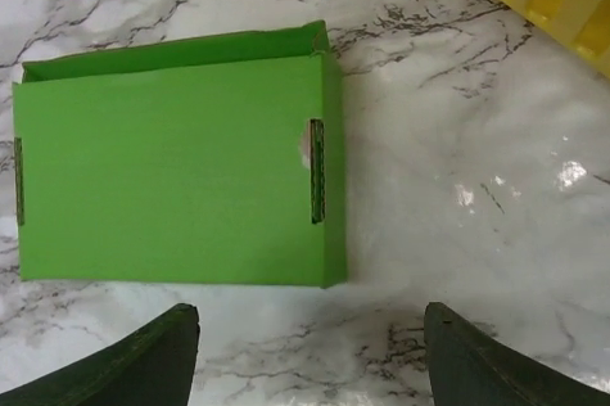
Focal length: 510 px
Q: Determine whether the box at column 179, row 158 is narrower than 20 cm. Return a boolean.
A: True
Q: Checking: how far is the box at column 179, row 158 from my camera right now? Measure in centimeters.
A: I'd estimate 18.1 cm.
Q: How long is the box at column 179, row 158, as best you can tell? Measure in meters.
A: close to 0.131 m
